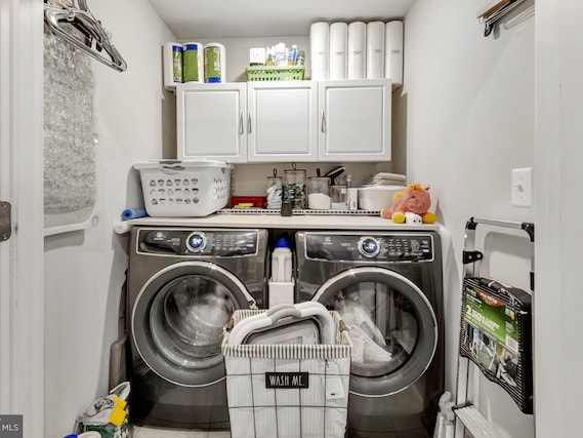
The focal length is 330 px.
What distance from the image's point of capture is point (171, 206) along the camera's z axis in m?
1.83

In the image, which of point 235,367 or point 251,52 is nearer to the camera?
point 235,367

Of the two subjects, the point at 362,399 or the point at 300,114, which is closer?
the point at 362,399

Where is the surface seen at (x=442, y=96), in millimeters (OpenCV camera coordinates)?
(773, -628, 1738)

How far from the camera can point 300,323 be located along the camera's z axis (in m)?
1.34

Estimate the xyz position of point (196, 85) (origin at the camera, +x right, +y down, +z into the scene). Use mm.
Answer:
(-658, -916, 2257)

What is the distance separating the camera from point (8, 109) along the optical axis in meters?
0.74

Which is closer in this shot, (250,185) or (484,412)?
(484,412)

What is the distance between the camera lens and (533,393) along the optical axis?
1.04m

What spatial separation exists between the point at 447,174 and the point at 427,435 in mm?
1252

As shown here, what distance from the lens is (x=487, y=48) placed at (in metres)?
1.31

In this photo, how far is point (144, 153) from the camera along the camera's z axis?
2.01m

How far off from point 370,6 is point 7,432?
2.61 metres

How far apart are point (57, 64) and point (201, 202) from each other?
0.87 meters

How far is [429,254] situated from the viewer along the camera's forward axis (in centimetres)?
160

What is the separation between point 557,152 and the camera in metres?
0.74

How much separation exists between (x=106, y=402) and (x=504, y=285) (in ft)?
5.62

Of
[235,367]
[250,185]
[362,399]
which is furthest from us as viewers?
[250,185]

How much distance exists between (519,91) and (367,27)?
4.96 ft

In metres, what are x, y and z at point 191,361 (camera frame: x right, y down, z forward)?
(-0.50, 0.71, 1.64)

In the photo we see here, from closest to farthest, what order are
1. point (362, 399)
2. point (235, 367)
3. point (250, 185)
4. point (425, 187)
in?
1. point (235, 367)
2. point (362, 399)
3. point (425, 187)
4. point (250, 185)

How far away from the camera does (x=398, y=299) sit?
1640 mm

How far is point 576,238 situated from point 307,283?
41.7 inches
